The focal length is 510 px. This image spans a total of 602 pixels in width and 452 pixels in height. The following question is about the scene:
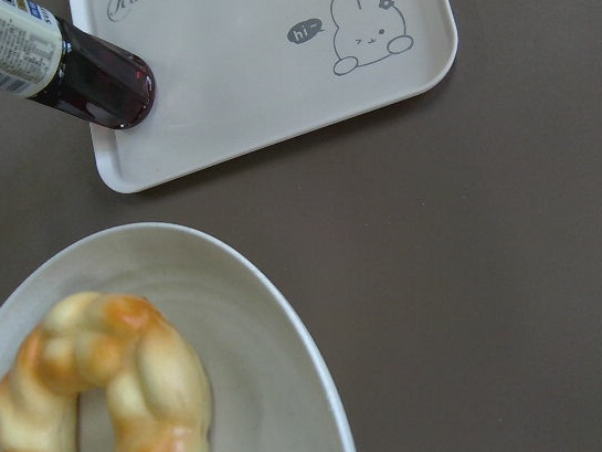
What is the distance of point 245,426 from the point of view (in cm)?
19.0

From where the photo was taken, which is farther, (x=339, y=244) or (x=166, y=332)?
(x=339, y=244)

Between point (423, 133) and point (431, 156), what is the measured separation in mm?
17

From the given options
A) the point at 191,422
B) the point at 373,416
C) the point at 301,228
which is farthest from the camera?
the point at 301,228

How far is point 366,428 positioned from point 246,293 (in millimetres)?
212

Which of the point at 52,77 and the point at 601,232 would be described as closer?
the point at 601,232

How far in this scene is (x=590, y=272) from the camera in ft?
1.002

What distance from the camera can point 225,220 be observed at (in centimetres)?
40.1

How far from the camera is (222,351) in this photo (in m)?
0.197

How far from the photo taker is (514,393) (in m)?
0.318

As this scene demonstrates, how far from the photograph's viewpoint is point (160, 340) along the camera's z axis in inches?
7.69

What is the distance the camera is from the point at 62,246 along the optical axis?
46.1 centimetres

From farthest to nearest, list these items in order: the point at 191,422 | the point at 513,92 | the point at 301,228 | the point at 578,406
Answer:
the point at 301,228
the point at 513,92
the point at 578,406
the point at 191,422

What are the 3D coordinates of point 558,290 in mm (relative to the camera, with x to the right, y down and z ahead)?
(158, 39, 311)

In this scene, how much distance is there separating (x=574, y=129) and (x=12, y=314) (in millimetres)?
325

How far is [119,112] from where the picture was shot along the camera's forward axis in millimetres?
405

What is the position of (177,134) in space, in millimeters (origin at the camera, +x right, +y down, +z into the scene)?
(-101, -75, 421)

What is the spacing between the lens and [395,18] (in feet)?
1.170

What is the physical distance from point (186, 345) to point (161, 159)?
0.844 ft

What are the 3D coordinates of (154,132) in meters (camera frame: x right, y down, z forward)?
(-0.123, -0.079, 0.430)

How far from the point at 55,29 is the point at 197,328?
9.55 inches

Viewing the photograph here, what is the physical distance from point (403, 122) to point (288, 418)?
0.237 metres

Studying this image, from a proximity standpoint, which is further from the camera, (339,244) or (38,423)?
(339,244)
